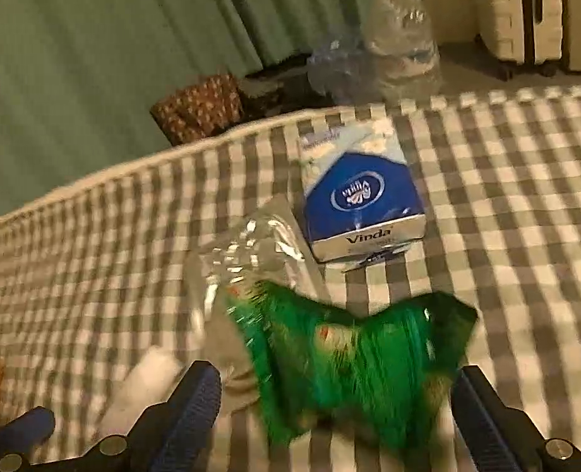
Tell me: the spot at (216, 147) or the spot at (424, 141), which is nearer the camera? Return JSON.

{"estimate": "spot at (424, 141)"}

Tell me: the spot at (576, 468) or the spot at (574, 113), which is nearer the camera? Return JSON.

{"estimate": "spot at (576, 468)"}

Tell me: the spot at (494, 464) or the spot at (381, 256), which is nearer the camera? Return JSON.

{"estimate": "spot at (494, 464)"}

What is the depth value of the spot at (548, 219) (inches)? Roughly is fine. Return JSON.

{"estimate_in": 6}

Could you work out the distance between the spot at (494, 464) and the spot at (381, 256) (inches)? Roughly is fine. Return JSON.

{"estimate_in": 4}

